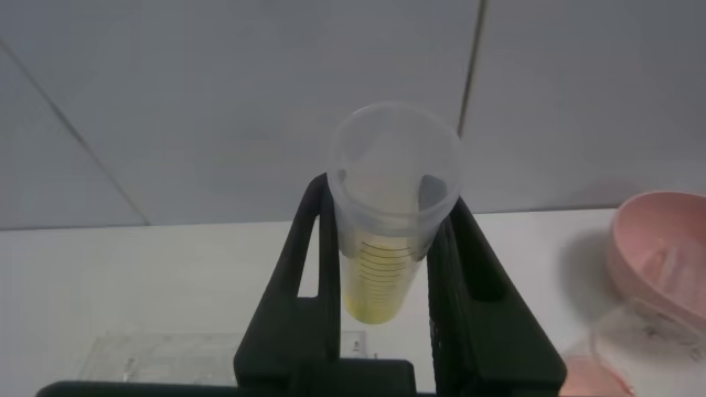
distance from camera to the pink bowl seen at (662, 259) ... 37.3 cm.
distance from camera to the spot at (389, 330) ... 36.9 cm.
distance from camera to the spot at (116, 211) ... 45.7 cm.
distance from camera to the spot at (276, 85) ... 32.7 cm.
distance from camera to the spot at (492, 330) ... 7.2 cm.
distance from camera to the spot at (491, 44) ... 29.8 cm.
